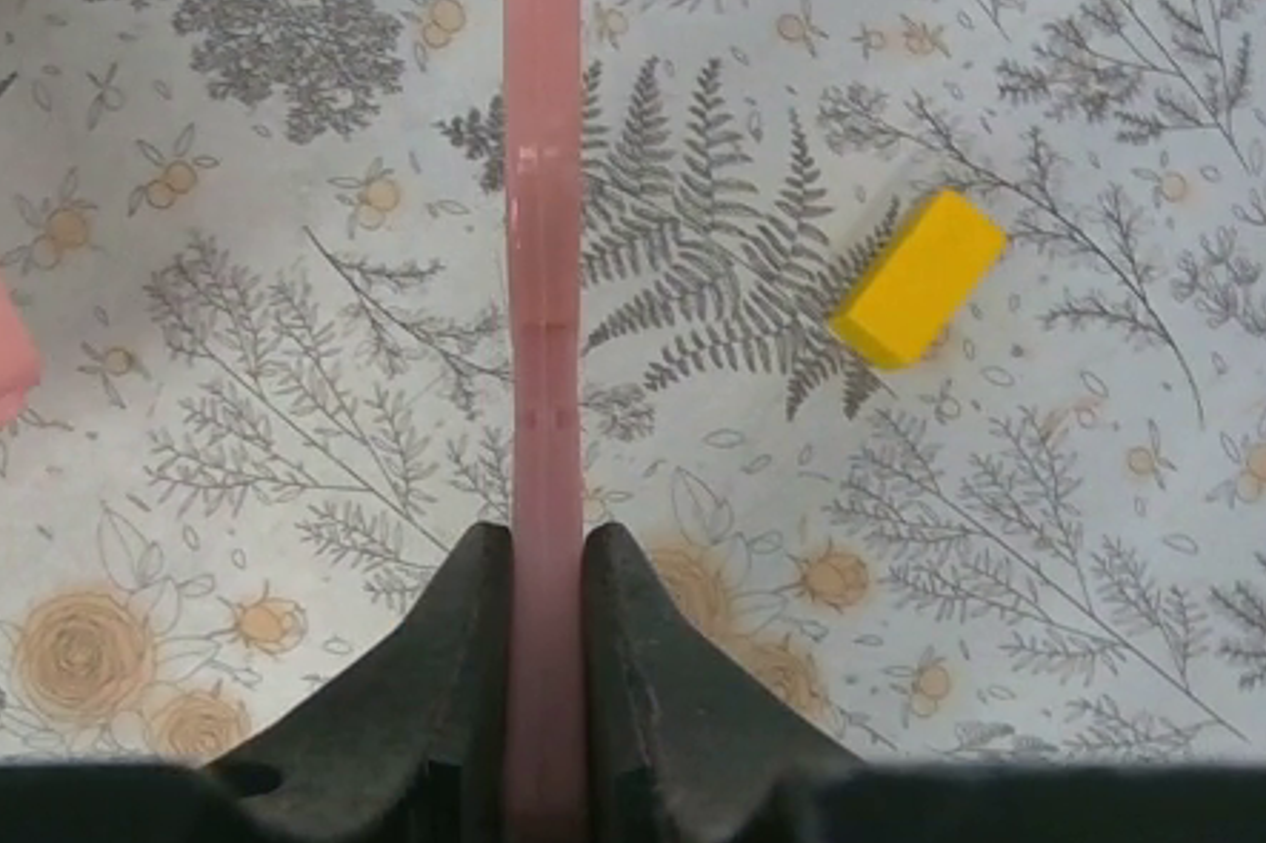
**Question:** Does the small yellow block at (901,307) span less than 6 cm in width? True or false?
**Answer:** true

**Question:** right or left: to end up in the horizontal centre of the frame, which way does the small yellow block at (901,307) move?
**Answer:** left

